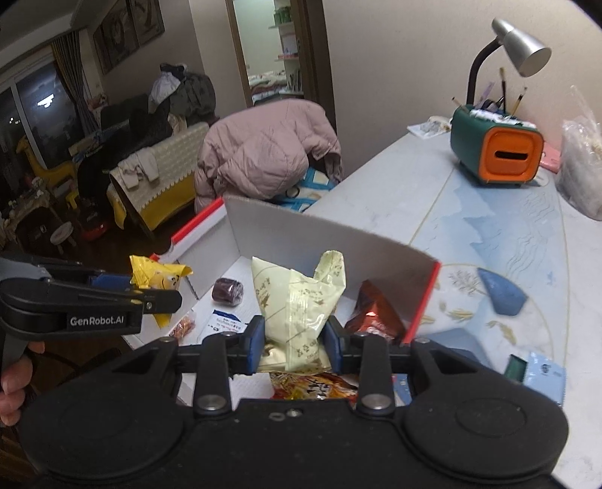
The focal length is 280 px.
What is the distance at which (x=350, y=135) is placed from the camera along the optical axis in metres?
1.211

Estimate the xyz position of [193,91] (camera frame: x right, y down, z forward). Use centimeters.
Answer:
(-66.8, -108.1, 151.9)

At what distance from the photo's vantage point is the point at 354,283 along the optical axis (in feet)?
1.049

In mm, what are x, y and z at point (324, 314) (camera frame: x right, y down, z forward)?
(14, 29, 138)

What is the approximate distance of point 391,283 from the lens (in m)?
0.284

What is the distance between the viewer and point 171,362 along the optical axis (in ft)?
0.257

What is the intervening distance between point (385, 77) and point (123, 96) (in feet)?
10.298

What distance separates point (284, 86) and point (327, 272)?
359.7 cm

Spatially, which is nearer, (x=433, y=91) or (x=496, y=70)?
(x=496, y=70)

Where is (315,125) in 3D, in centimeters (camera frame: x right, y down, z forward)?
(7.4, -50.3, 98.8)

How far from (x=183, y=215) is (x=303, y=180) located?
107.8cm

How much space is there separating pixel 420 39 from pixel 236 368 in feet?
3.699

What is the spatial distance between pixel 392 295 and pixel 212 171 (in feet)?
2.932

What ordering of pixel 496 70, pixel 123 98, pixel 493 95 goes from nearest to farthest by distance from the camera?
pixel 496 70 < pixel 493 95 < pixel 123 98

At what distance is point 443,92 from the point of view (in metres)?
0.794

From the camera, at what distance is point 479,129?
40.9cm

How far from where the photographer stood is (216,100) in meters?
1.695

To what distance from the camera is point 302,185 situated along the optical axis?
1.046m

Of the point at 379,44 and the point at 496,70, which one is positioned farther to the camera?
the point at 379,44

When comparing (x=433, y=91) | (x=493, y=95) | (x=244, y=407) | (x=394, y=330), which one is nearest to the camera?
(x=244, y=407)

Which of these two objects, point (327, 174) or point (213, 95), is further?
point (213, 95)

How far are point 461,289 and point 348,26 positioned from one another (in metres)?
1.100

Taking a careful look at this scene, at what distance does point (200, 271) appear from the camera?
1.179 feet
